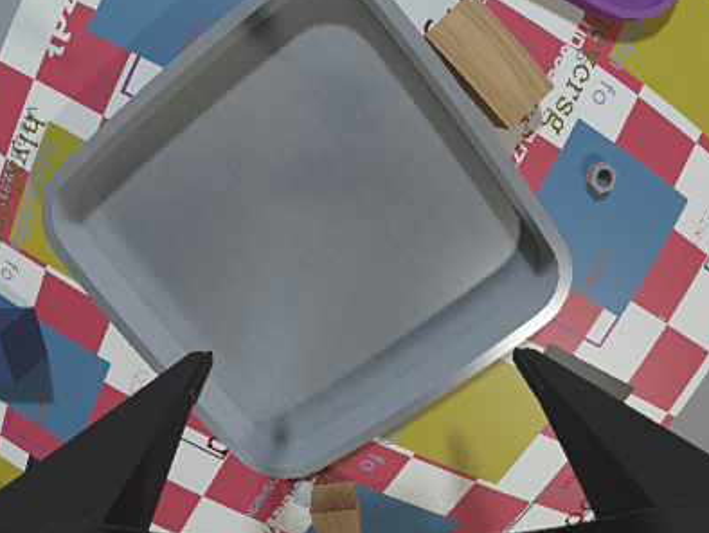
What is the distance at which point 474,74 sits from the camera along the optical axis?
0.255 meters

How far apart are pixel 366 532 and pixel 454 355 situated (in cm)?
17.1

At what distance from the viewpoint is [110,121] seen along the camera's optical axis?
0.826 ft

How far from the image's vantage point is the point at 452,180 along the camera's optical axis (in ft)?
0.971

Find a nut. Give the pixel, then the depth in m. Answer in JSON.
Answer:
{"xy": [609, 179], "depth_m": 0.295}

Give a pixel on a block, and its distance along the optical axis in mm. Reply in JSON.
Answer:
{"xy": [488, 62], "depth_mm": 253}

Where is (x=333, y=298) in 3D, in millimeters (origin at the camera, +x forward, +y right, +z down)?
(316, -12, 19)

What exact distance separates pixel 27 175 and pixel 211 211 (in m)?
0.127

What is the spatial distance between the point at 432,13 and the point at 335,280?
0.162 metres

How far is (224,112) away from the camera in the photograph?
0.282 meters

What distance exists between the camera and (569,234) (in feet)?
1.018

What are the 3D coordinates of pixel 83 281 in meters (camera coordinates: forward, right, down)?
(0.278, -0.153, 0.011)

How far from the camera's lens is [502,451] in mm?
357

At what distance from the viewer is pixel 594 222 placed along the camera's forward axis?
0.308m

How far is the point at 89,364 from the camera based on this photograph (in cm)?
33.3

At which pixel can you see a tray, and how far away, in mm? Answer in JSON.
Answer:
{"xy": [308, 222], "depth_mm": 302}
